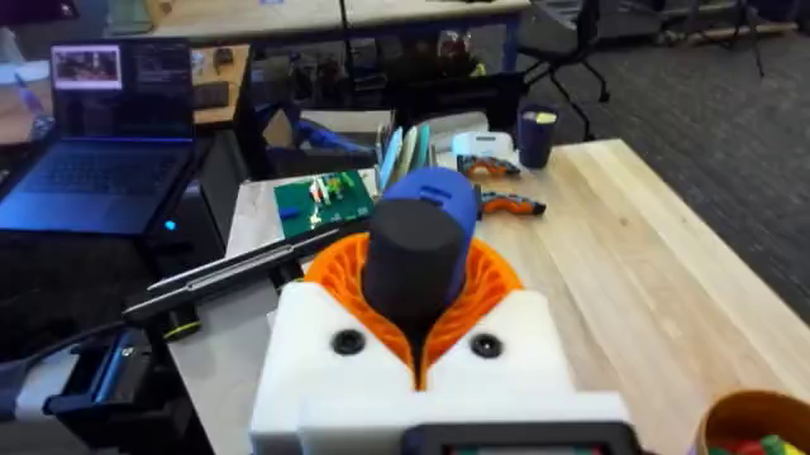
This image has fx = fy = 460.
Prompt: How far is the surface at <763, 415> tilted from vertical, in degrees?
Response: ~8 degrees

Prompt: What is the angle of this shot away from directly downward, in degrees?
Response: ~49 degrees

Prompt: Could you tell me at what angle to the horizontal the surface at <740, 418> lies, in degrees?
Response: ~78 degrees

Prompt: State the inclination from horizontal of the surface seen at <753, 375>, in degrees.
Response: ~0 degrees

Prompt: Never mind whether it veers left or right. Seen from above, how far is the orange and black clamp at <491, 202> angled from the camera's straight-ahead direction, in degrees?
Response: ~81 degrees

